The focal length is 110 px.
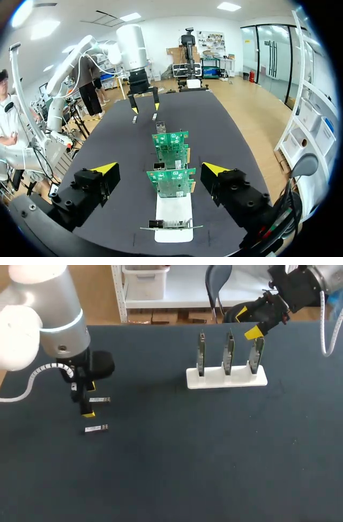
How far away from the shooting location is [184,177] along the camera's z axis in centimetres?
14.5

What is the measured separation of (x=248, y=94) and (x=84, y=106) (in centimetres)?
433.5

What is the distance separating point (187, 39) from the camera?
5.493 feet

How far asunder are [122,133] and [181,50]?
10.719 feet

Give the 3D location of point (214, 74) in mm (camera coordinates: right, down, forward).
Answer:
(1667, -1667, 3235)

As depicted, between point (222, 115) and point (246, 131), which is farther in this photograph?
point (246, 131)

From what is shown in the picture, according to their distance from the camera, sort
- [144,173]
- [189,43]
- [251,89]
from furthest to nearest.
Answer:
[251,89]
[189,43]
[144,173]

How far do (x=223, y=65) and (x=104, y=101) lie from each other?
4.196 meters

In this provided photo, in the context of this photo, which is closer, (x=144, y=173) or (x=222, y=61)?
(x=144, y=173)

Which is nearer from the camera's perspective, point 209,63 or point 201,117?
point 201,117

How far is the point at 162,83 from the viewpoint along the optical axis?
3.112 m

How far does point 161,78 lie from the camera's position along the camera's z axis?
11.385ft

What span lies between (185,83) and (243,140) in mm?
2203

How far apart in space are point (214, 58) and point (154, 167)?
167.13 inches

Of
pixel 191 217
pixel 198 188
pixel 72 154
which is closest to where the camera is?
pixel 191 217

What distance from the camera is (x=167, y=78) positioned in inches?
136.12

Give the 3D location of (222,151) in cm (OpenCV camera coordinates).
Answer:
(18.0, 8.4, 31.0)

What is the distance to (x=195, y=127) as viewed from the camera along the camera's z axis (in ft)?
1.392

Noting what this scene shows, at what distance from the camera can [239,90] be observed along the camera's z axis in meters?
2.403

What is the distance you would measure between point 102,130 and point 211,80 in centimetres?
350.4

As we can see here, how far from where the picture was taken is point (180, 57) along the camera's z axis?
2.903 metres

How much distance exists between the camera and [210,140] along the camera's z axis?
0.360 meters

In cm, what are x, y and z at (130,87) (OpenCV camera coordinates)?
(-12.7, -14.1, 39.4)
